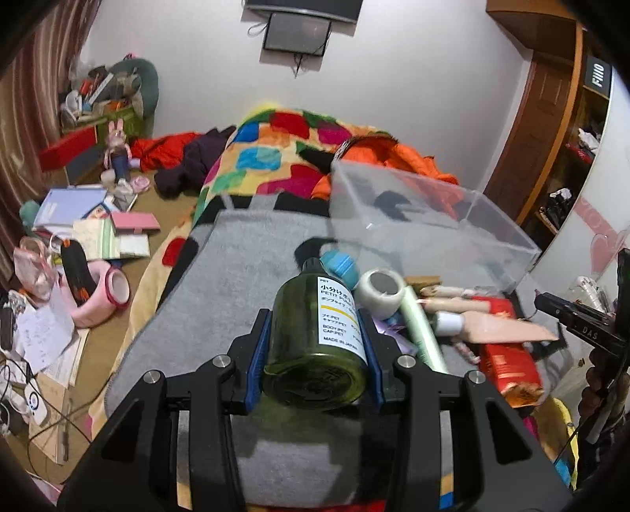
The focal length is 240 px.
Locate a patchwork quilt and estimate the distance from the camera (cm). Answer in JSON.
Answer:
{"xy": [271, 157], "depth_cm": 65.7}

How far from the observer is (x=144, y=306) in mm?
325

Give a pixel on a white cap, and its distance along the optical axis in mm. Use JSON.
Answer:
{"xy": [449, 324], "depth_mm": 170}

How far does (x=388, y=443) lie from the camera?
10.7 centimetres

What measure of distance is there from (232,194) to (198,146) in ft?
2.17

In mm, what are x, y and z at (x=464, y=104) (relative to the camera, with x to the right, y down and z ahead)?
(1291, -1287, 1491)

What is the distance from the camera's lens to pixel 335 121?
34.58 inches

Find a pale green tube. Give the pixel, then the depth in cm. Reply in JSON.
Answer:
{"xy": [423, 331], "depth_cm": 16.3}

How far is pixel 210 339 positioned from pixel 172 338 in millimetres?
29

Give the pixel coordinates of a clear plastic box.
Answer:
(425, 220)

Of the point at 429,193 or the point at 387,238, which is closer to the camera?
the point at 387,238

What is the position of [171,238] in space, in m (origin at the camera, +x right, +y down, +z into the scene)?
(-0.312, -0.035, 0.459)

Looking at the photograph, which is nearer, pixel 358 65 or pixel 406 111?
pixel 358 65

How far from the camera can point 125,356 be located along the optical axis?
0.368ft

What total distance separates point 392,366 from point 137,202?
0.92 metres

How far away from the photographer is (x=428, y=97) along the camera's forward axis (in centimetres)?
146.6

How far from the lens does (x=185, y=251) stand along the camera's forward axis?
0.24 metres

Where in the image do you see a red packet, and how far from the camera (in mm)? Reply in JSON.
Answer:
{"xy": [508, 362], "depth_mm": 134}

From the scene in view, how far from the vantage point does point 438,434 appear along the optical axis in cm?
4.3

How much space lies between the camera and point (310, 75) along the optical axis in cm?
132.9

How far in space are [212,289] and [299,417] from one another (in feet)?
0.41

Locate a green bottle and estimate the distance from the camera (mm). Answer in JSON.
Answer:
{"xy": [315, 338], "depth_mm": 80}
